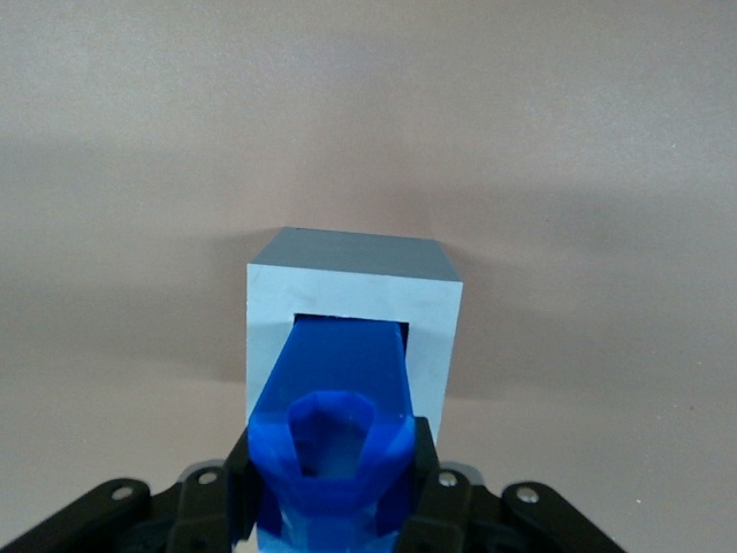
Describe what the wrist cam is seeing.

A black gripper is holding a bright blue piece at the square opening of a pale gray-blue block on a plain grayish-beige surface.

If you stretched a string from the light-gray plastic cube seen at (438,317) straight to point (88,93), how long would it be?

21.7 cm

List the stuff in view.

blue piece, pale block with opening, black gripper fingers, plain surface

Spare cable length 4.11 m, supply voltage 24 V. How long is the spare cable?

4.11 m

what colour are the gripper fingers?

black

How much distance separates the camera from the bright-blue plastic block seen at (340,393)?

13.5 cm

